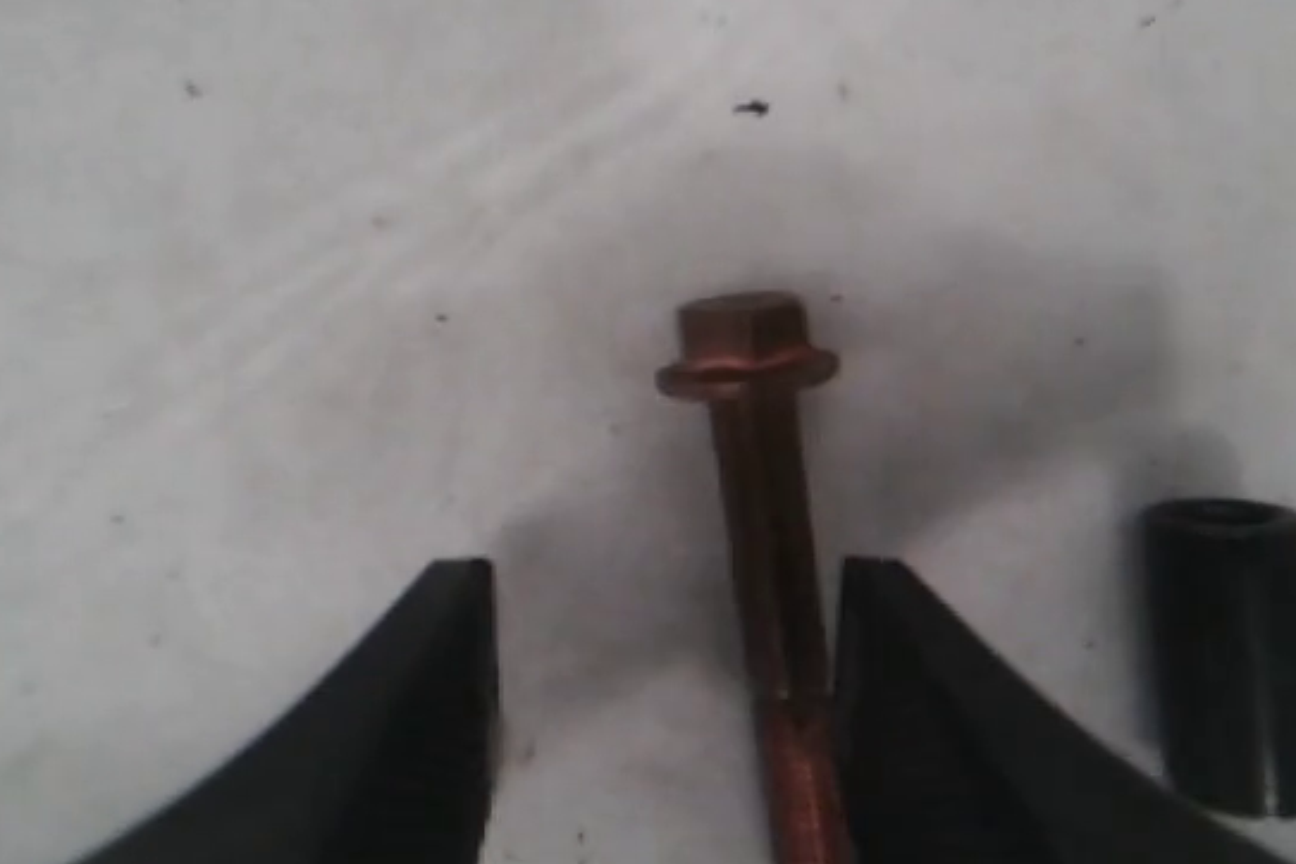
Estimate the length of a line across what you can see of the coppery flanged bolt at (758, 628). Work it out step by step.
Physical size: about 6.3 cm
Edges: (743, 295), (767, 822)
Apparent size = sqrt((767 - 743)^2 + (822 - 295)^2) = 528 px
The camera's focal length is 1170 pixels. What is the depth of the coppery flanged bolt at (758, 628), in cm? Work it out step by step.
Distance from the camera = focal length * physical size / apparent size = 1170 * 6.3 / 528 = 14.0 cm
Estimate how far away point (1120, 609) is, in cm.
14.9
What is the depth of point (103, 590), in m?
0.132
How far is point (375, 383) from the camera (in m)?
0.135
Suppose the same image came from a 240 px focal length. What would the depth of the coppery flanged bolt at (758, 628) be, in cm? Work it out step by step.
Distance from the camera = focal length * physical size / apparent size = 240 * 6.3 / 528 = 2.9 cm
